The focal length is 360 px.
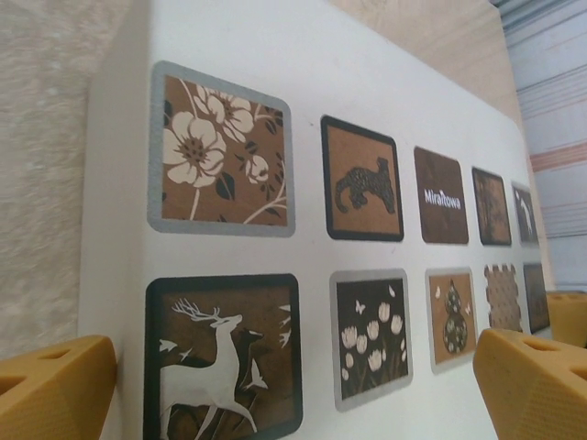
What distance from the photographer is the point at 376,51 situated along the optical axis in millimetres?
139

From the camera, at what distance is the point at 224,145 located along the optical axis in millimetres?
90

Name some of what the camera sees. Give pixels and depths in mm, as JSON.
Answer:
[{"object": "white box", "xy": [303, 82], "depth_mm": 110}]

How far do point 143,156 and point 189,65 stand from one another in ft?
0.088

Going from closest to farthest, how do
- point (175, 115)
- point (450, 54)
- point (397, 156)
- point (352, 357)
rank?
1. point (175, 115)
2. point (352, 357)
3. point (397, 156)
4. point (450, 54)

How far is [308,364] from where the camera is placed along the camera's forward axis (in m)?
0.095

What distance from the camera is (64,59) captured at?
0.144 m

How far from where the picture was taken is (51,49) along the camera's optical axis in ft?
0.466

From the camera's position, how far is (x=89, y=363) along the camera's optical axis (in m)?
0.083

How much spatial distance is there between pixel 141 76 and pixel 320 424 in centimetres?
10.1

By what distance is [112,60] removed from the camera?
11.7 cm

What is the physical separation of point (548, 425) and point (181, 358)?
7.4 centimetres

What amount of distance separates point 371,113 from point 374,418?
0.331 feet

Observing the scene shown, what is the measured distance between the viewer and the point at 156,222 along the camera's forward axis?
3.06 inches

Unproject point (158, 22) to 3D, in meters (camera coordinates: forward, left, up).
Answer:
(0.086, 0.032, 0.047)

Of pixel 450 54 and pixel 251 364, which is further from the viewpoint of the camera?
pixel 450 54

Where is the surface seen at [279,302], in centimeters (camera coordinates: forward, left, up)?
(9.2, 0.3, -2.2)

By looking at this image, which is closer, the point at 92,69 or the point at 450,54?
the point at 92,69
